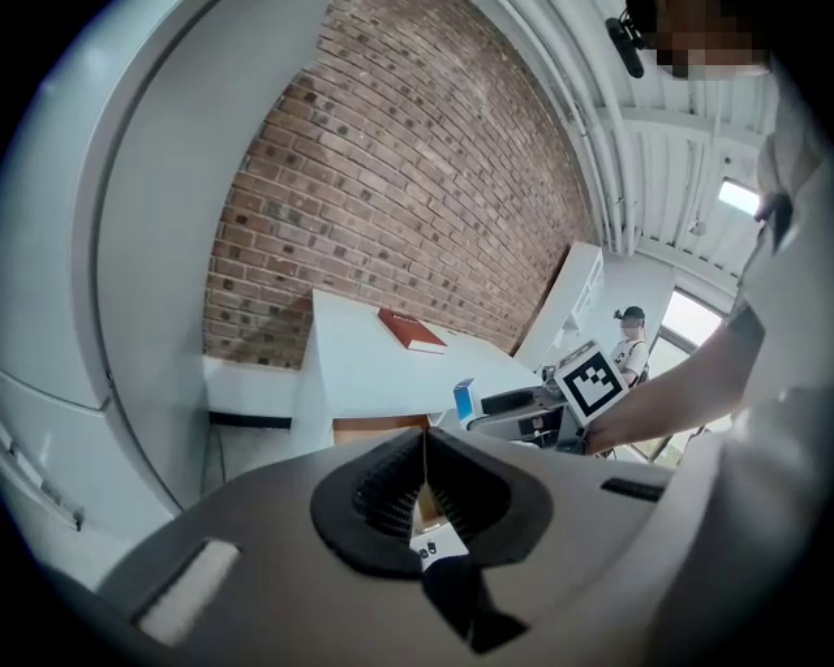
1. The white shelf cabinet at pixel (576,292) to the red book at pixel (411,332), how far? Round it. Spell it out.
Sixty-four inches
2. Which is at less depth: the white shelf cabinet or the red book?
The red book
